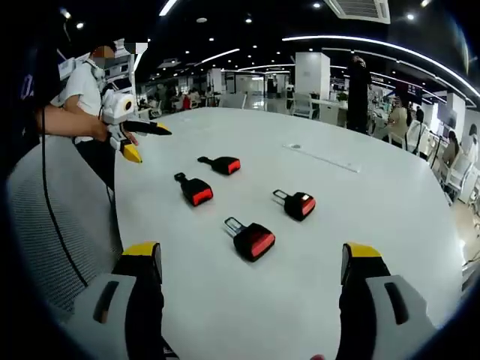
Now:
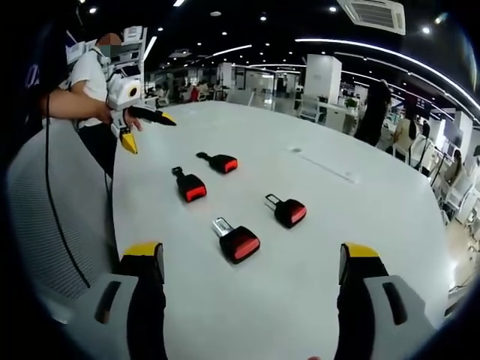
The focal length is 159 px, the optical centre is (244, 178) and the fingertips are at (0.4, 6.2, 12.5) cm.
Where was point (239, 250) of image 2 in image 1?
[255, 248]
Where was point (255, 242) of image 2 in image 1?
[270, 238]
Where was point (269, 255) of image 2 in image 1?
[285, 249]
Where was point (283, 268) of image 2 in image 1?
[300, 260]
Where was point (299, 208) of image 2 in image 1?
[308, 200]
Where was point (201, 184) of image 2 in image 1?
[207, 187]
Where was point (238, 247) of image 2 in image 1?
[253, 244]
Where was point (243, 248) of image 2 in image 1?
[259, 245]
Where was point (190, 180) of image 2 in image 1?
[194, 184]
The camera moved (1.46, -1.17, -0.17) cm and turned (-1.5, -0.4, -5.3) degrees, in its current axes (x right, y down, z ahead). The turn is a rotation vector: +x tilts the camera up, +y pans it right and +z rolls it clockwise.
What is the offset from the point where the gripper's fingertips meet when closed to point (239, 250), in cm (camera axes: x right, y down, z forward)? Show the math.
Same point in image 1: (255, 248)
Lens distortion: small
With the camera's turn undone = (255, 248) rotated by (1.5, 0.4, 5.3) degrees = (250, 244)
Disparity in x = 250 − 239 = 11 px
Pixels from centre = 250 − 244 = 6 px
Depth = (focal length × move right − pixels from centre × move ahead) / disparity = (159 × 1.46 − 6 × (-0.17)) / 11 = (232.14 − (-1.02)) / 11 = 233.16 / 11 = 21.2 cm
Right of the camera ≈ -0.7 cm
Down from the camera ≈ 10.4 cm
Offset = (right, down, depth) − fingertips = (-0.7, 10.4, 21.2) − (0.4, 6.2, 12.5) = (-1.1, 4.2, 8.7) cm
Between the fingers? no
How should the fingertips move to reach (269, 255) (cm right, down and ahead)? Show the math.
Same point in image 1: (285, 249)
Lens distortion: small
With the camera's turn undone = (285, 249) rotated by (1.5, 0.4, 5.3) degrees = (279, 248)
Disparity in x = 279 − 269 = 10 px
Pixels from centre = 279 − 244 = 35 px
Depth = (focal length × move right − pixels from centre × move ahead) / disparity = (159 × 1.46 − 35 × (-0.17)) / 10 = (232.14 − (-5.95)) / 10 = 238.09 / 10 = 23.8 cm
Right of the camera ≈ 4.1 cm
Down from the camera ≈ 12.6 cm
Offset = (right, down, depth) − fingertips = (4.1, 12.6, 23.8) − (0.4, 6.2, 12.5) = (3.7, 6.4, 11.3) cm
Between the fingers? no
